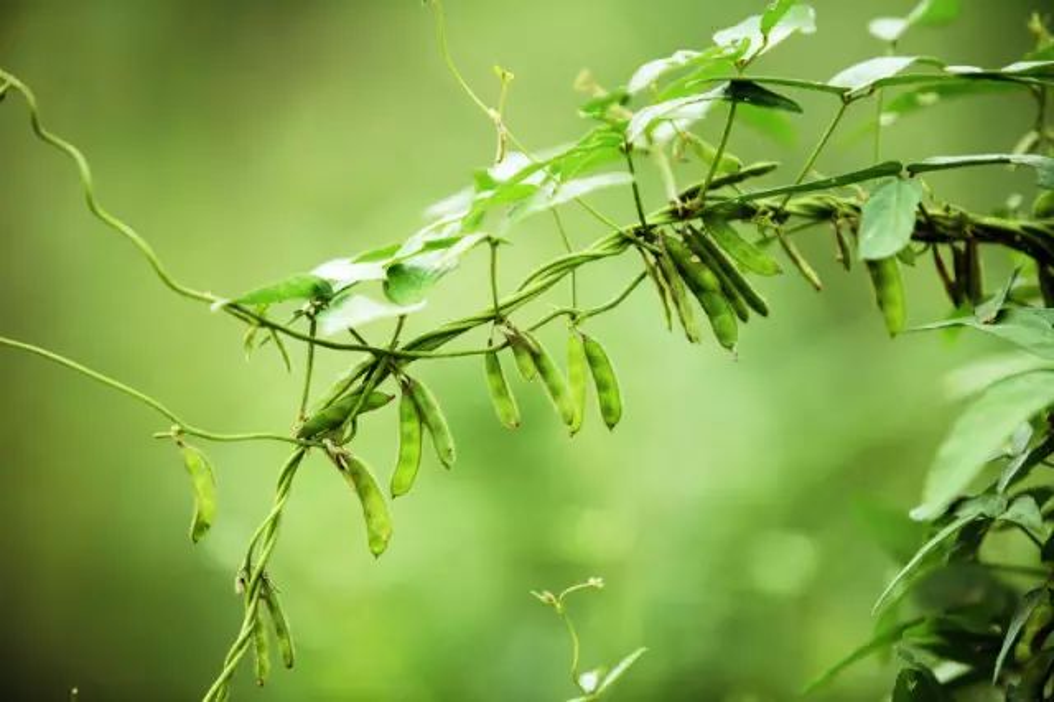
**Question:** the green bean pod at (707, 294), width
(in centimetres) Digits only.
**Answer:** 1.0

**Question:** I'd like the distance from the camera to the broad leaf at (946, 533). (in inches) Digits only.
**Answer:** 21.9

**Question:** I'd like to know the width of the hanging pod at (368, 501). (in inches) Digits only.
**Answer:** 0.3

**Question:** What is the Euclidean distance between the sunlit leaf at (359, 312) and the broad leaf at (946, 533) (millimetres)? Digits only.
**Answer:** 238

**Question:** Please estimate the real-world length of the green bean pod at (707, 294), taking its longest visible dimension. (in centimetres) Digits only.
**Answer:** 5.1

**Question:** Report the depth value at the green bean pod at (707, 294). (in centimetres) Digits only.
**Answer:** 58.9

